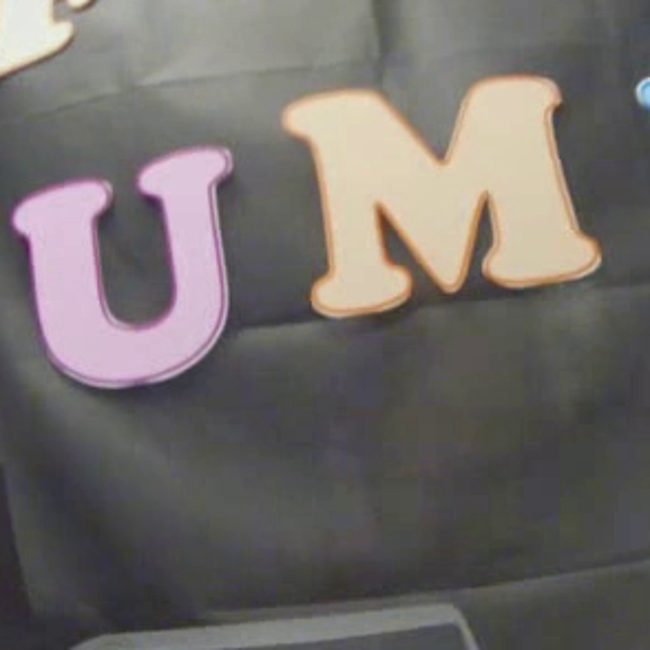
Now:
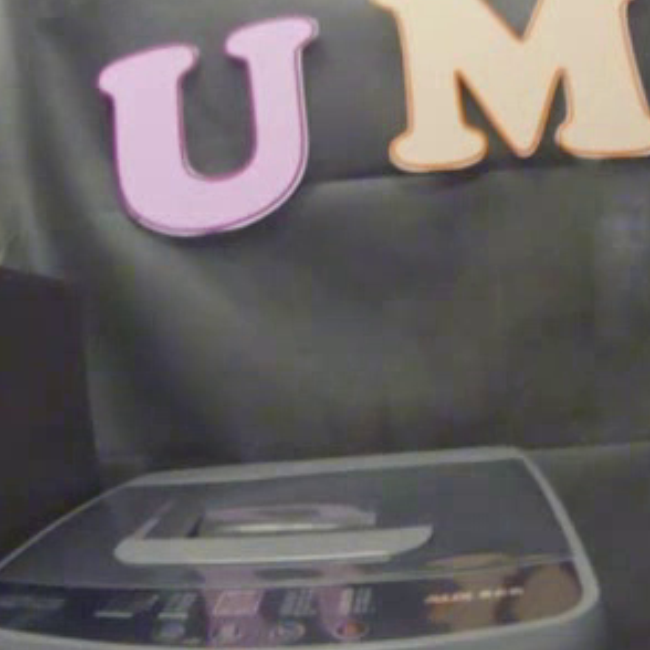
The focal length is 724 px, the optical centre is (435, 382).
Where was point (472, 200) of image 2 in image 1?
[401, 337]
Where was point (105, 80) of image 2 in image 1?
[19, 219]
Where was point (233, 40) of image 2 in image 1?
[146, 176]
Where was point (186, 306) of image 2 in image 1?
[117, 460]
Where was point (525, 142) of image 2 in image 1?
[451, 276]
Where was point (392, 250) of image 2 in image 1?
[322, 394]
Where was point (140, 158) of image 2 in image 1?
[60, 304]
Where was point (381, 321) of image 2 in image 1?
[314, 466]
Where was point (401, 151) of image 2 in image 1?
[323, 296]
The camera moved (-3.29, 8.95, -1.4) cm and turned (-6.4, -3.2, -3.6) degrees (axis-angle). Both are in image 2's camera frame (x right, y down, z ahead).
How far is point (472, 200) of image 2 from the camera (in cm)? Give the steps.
Same point in image 1: (401, 337)
Lens distortion: too large to triangulate
Depth by eye ~ 79.5 cm
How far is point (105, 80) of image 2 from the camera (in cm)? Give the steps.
Same point in image 1: (19, 219)
Lens distortion: too large to triangulate
Depth by eye ~ 81.0 cm
